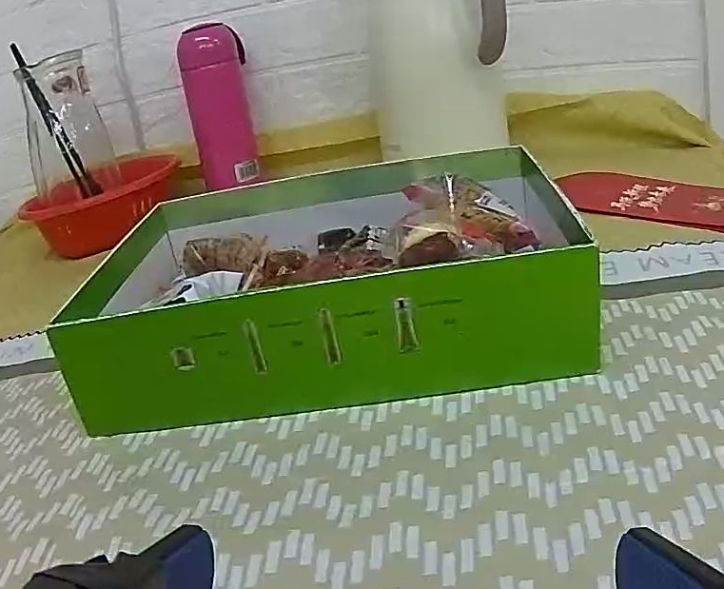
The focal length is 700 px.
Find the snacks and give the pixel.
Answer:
[377, 243]

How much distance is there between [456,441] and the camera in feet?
1.029

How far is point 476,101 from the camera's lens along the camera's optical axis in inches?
26.14

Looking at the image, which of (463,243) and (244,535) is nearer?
(244,535)

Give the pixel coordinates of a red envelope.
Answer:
[678,202]

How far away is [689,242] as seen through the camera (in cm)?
47.0

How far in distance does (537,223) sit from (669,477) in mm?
244

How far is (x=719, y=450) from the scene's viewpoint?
10.65 inches

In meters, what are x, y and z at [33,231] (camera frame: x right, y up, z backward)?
(-0.423, 0.087, -0.845)

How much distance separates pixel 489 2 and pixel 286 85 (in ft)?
0.911

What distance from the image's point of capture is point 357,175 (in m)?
0.515

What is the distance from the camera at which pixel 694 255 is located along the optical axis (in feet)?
1.462

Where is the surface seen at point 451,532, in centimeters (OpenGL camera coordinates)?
(3.4, -9.1, -26.2)

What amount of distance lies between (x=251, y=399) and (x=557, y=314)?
15.6 cm

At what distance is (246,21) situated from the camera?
2.478 ft

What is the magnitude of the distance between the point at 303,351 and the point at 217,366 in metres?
0.044

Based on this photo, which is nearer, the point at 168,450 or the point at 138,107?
the point at 168,450

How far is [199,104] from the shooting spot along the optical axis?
712 millimetres
